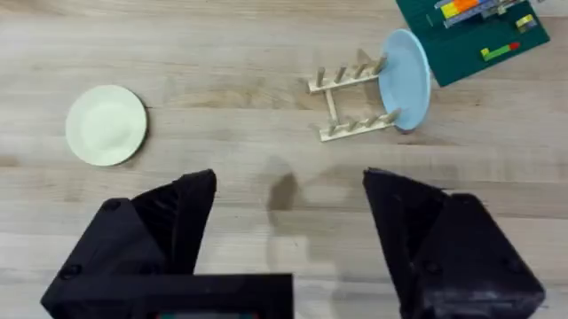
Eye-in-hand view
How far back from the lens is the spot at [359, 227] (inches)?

It's roughly 16.6 inches from the lens.

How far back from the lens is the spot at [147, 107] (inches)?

It's roughly 18.0 inches from the lens.

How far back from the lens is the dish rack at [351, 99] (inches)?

It's roughly 17.5 inches from the lens.

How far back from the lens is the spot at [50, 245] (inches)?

It's roughly 17.4 inches from the lens.

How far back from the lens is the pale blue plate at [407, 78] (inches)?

It's roughly 14.4 inches from the lens.

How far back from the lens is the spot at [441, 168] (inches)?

It's roughly 16.8 inches from the lens.

